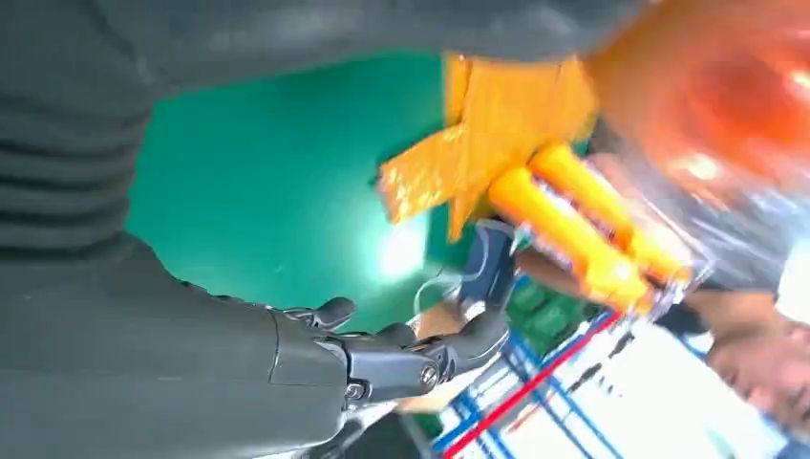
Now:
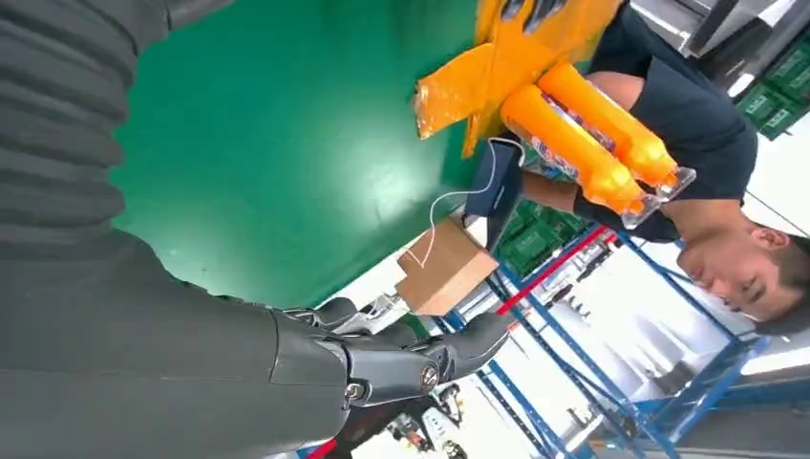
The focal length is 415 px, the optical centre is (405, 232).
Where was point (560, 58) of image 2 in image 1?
[550, 139]
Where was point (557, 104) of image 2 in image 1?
[549, 188]
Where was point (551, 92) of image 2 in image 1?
[542, 174]
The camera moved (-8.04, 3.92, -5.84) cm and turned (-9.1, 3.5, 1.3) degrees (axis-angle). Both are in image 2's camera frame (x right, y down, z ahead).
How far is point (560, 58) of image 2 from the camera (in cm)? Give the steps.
Match in image 1: (550, 139)
Lens distortion: small
With the camera's turn undone = (550, 139) rotated by (9.1, -3.5, -1.3) degrees = (526, 66)
Parallax in x = 526 - 560 = -34 px
Pixels from centre = 526 - 405 = 121 px
Depth = (focal length × move right - pixels from centre × move ahead) / parallax = (415 × (-8.04) - 121 × (-5.84)) / (-34) = (-3336.6 - (-706.64)) / (-34) = -2629.96 / (-34) = 77.4 cm
